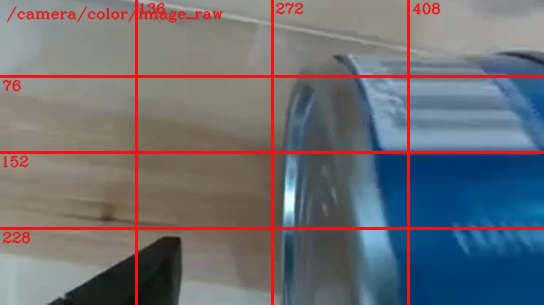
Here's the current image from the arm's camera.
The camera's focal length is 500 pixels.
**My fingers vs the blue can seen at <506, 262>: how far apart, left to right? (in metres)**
Just about 0.015 m right.

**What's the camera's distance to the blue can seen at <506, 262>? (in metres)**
Maybe 0.051 m.

